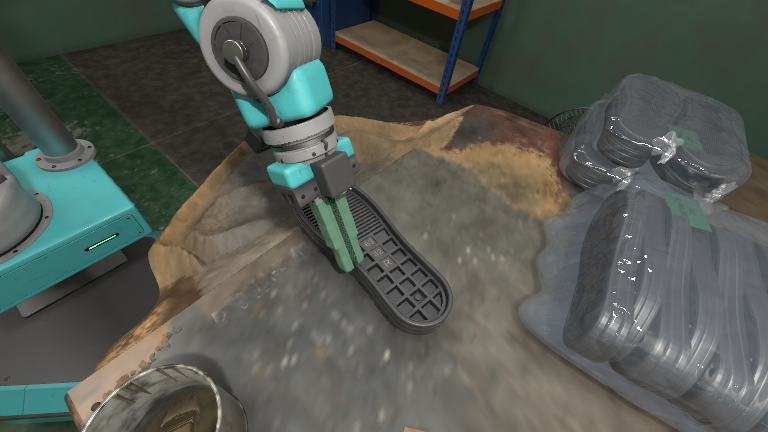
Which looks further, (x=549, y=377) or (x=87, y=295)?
(x=87, y=295)

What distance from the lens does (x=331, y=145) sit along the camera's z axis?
11.49 inches

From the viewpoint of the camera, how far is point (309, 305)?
0.382 m

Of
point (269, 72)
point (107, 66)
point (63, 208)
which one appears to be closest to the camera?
point (269, 72)

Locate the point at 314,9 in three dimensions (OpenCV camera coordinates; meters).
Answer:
(-0.437, -1.297, 1.963)

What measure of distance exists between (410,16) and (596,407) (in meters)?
2.301

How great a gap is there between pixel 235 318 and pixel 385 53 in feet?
6.322

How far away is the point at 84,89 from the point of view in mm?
1508

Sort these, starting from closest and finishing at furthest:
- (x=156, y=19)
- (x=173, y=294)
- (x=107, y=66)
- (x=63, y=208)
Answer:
(x=173, y=294), (x=63, y=208), (x=107, y=66), (x=156, y=19)

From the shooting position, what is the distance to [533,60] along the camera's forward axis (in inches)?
68.31

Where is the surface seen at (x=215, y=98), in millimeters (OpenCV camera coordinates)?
(-855, -596, 1586)

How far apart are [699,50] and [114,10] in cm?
289.5

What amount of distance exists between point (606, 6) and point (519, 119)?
1237 millimetres

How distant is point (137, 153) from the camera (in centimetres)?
127.9

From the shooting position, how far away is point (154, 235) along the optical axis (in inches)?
34.24

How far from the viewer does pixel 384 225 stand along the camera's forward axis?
0.440 metres

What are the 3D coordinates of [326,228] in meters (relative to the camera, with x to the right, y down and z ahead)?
(-0.062, 0.014, 0.337)

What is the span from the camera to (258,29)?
0.717ft

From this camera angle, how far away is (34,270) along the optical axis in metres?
0.481

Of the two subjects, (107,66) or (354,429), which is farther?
(107,66)

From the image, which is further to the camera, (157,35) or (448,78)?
(157,35)

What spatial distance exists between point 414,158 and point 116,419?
508 millimetres

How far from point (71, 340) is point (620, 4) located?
2233 millimetres
